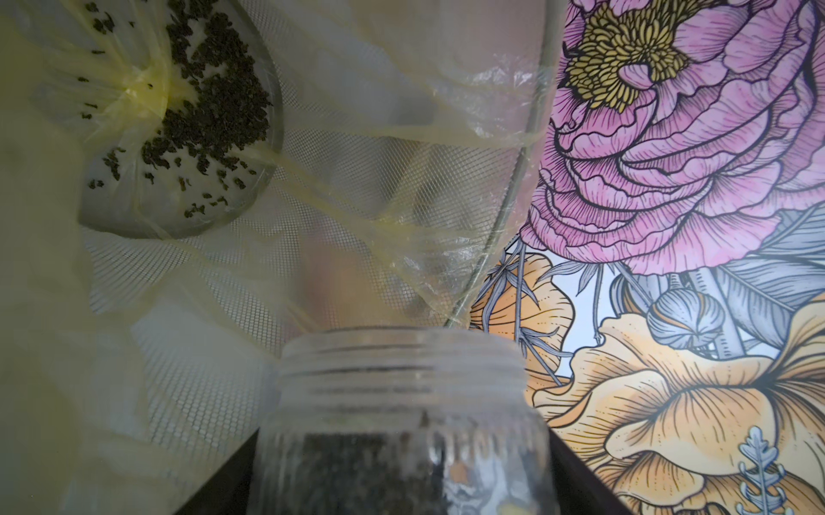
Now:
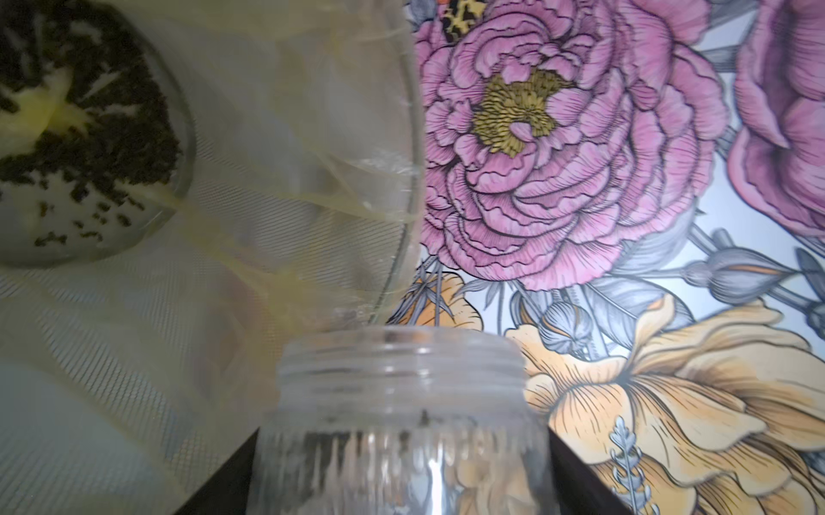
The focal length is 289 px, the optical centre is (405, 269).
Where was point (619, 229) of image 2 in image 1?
[777, 196]
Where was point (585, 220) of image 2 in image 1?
[724, 186]
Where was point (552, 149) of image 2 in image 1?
[679, 96]
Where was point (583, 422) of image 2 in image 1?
[702, 429]
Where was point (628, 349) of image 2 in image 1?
[777, 348]
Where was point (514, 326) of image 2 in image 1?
[615, 315]
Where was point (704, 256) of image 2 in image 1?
out of view
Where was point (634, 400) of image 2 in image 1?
[780, 410]
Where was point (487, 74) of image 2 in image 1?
[590, 5]
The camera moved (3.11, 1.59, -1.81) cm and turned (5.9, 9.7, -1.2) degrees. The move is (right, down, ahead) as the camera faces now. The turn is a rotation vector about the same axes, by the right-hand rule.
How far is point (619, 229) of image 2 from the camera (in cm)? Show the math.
Same point in image 1: (777, 196)
Lens distortion: small
Without the rotation = (777, 196) rotated by (-5.9, -9.7, 1.2) degrees = (666, 242)
Shift in x = 666 − 619 = 47 px
Pixels from centre = 666 − 405 = 261 px
Depth = (focal length × move right − pixels from centre × move ahead) / shift = (289 × 3.11 − 261 × (-1.81)) / 47 = (898.79 − (-472.41)) / 47 = 1371.2 / 47 = 29.2 cm
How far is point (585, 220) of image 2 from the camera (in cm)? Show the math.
Same point in image 1: (724, 186)
Lens distortion: small
Without the rotation = (724, 186) rotated by (-5.9, -9.7, 1.2) degrees = (628, 232)
Shift in x = 628 − 585 = 43 px
Pixels from centre = 628 − 405 = 223 px
Depth = (focal length × move right − pixels from centre × move ahead) / shift = (289 × 3.11 − 223 × (-1.81)) / 43 = (898.79 − (-403.63)) / 43 = 1302.42 / 43 = 30.3 cm
